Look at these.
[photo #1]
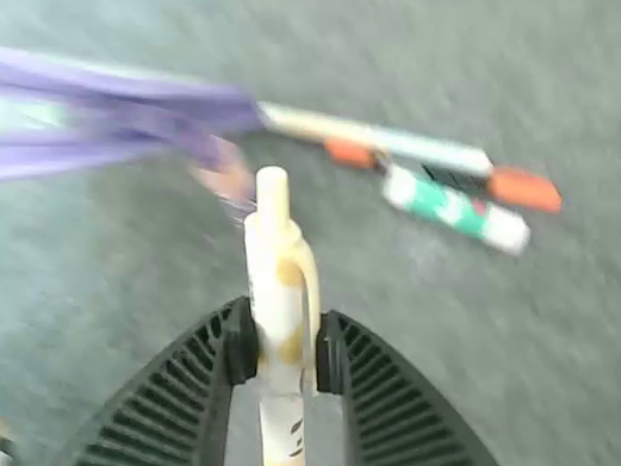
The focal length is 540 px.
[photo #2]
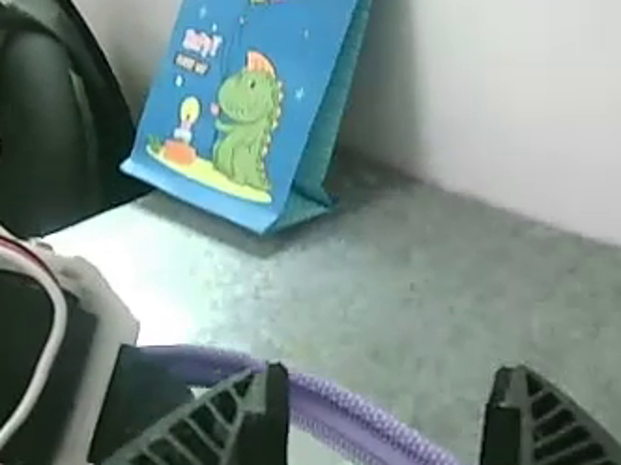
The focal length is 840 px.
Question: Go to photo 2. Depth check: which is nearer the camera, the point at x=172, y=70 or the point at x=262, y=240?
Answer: the point at x=262, y=240

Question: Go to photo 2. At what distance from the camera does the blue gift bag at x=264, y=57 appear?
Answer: about 0.686 metres

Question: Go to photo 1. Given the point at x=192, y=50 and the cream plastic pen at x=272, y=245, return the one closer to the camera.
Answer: the cream plastic pen at x=272, y=245

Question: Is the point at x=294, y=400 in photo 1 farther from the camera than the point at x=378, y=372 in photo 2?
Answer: no

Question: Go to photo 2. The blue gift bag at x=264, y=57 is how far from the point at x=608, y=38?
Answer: about 0.280 metres

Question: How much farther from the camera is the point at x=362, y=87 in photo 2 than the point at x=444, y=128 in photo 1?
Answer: 0.386 metres

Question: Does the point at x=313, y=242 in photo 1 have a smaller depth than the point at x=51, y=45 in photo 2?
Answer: yes

